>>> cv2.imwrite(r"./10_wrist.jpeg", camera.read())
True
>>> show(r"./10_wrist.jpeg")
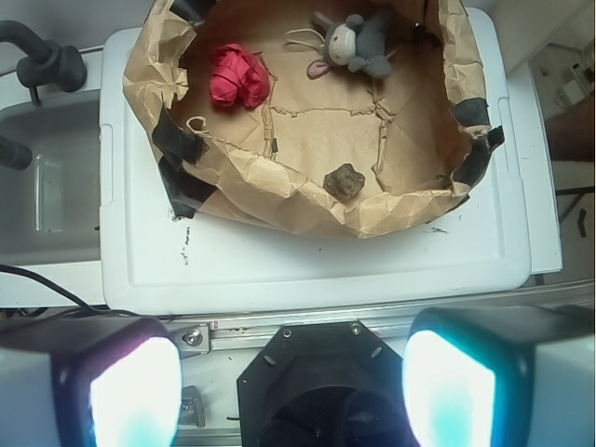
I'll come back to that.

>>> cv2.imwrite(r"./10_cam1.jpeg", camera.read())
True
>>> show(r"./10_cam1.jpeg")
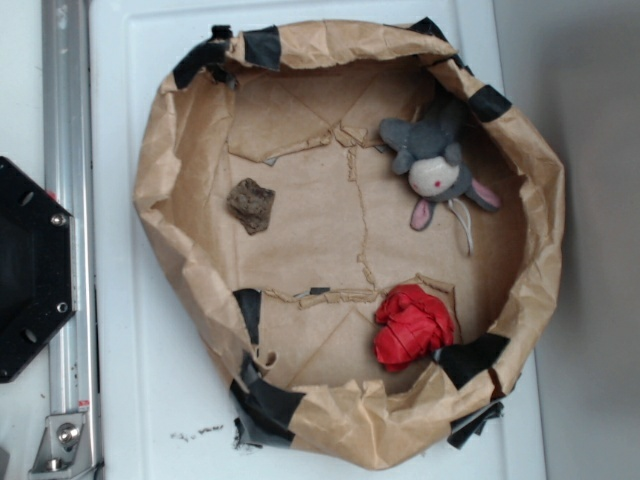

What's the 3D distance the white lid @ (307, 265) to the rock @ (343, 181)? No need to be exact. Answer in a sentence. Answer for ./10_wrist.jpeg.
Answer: The rock @ (343, 181) lies at a distance from the white lid @ (307, 265) of about 83 mm.
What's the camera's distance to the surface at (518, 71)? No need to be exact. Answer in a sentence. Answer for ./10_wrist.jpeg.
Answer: Relative to the camera, the surface at (518, 71) sits at a depth of 292 mm.
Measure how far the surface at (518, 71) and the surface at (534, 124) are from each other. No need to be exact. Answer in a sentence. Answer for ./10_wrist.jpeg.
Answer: The estimated distance from the surface at (534, 124) to the surface at (518, 71) is 58 mm.
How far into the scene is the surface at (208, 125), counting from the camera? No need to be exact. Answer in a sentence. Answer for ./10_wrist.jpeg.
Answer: The surface at (208, 125) appears at a camera distance of 301 mm.
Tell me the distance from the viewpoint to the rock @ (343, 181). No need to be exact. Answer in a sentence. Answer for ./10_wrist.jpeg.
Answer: The rock @ (343, 181) is at a depth of 265 mm.
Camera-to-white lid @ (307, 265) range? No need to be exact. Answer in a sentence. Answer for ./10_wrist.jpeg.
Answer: The camera is separated from the white lid @ (307, 265) by 286 mm.
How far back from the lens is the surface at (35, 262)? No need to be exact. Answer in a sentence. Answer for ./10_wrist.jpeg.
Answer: The surface at (35, 262) has a depth from the camera of 297 mm.
